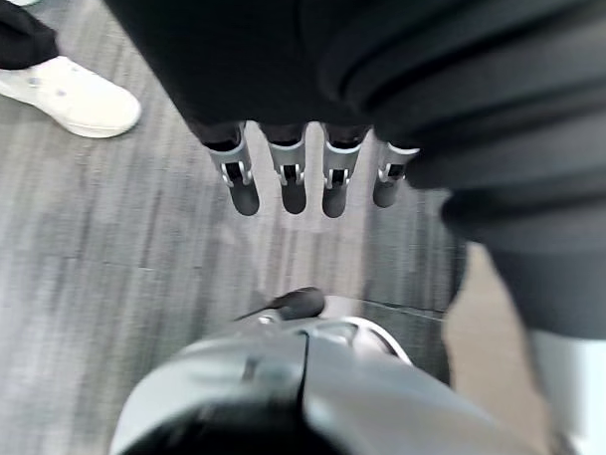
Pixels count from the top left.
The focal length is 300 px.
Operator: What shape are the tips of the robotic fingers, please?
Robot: Rounded
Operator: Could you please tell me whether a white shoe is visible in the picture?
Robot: Yes, it is.
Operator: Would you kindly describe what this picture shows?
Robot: A robotic hand with dark-tipped fingers hangs above a grey wood-look floor, with a white shoe at the upper left and blurry grey and black equipment in the foreground.
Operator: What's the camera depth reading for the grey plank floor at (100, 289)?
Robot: About 503 millimetres
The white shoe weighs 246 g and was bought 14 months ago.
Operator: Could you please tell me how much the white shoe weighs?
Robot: The white shoe weighs 246 g.
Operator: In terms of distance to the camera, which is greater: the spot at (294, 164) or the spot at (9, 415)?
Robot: The spot at (9, 415)
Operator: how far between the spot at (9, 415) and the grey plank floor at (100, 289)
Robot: About 228 millimetres
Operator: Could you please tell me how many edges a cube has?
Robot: A cube has 12 edges.
